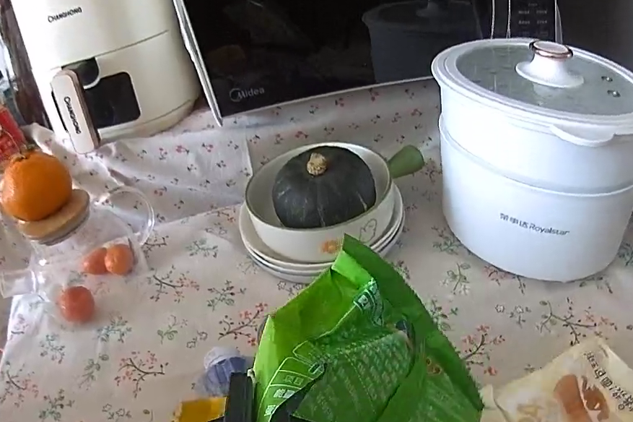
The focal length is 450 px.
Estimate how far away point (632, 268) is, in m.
0.343
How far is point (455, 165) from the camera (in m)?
0.377
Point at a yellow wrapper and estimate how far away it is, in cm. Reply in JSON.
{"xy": [563, 417], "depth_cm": 25.3}
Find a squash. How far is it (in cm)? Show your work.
Position in the image: (326, 185)
Endpoints: (272, 199), (372, 174)
Apparent span = √((372 − 272)² + (199 − 174)²) = 103 px
Physical span ≈ 9.7 cm
Distance from the camera = focal length × physical span / apparent span = 450 × 9.7 / 103 = 42.4 cm
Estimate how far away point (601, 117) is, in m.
0.246
